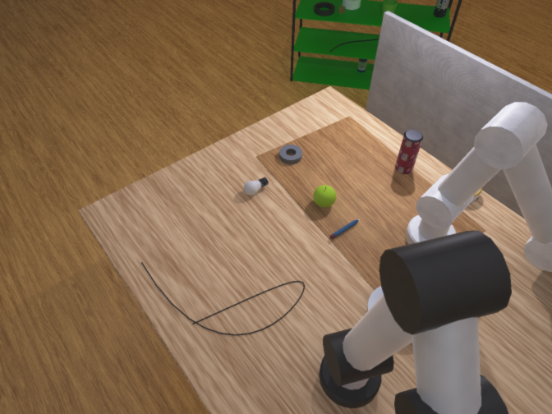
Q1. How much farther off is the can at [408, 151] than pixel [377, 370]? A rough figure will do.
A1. roughly 0.5 m

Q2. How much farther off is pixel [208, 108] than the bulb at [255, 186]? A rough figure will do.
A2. roughly 1.3 m

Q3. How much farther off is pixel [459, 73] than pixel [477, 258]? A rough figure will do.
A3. roughly 1.0 m

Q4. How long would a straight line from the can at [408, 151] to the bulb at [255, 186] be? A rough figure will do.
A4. roughly 0.4 m

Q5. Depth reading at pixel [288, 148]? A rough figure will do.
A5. roughly 1.5 m

